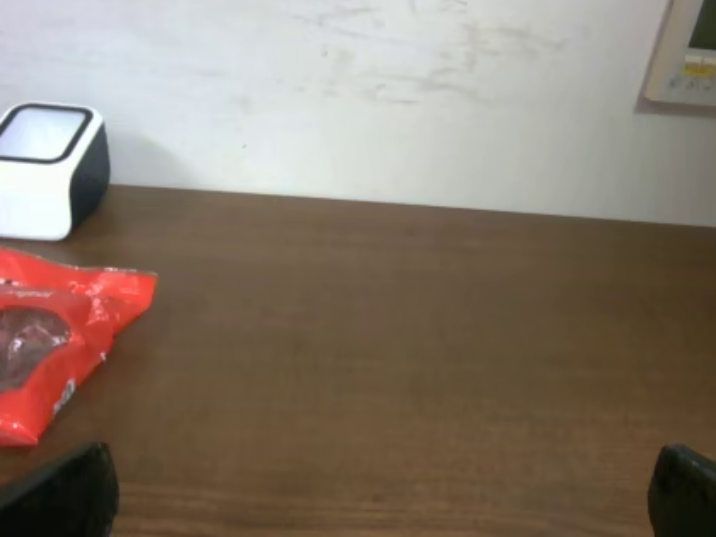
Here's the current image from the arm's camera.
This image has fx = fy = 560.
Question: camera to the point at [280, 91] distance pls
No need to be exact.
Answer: approximately 58 centimetres

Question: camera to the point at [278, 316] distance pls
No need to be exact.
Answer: approximately 43 centimetres

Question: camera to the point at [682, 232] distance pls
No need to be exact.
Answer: approximately 64 centimetres

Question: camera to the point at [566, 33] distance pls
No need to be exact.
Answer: approximately 56 centimetres

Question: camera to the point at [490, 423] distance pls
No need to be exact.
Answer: approximately 34 centimetres

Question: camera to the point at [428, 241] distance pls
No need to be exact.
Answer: approximately 56 centimetres

